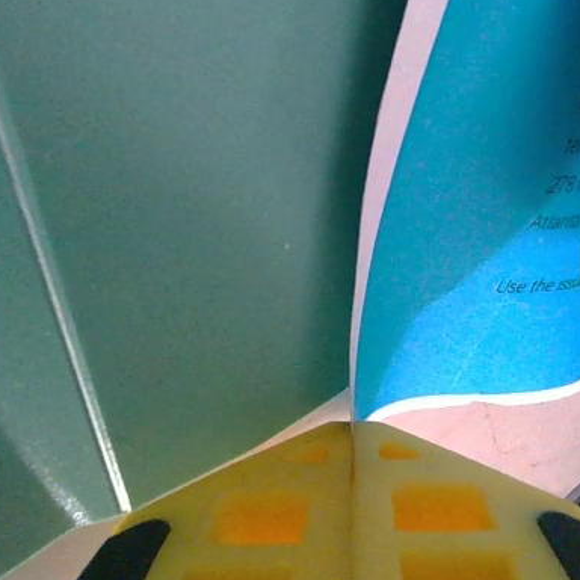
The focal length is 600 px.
Prompt: To reach the files near (494, 172), which way would the open folder near (162, 142) need to slide across the image, right or left?
Response: right

Prompt: With respect to the open folder near (162, 142), where is the files near (494, 172) in depth from the camera: farther or closer?
Response: farther

Prompt: Based on this camera view, which vertical direction (up or down) moves the gripper away from the open folder near (162, 142)?
Response: down

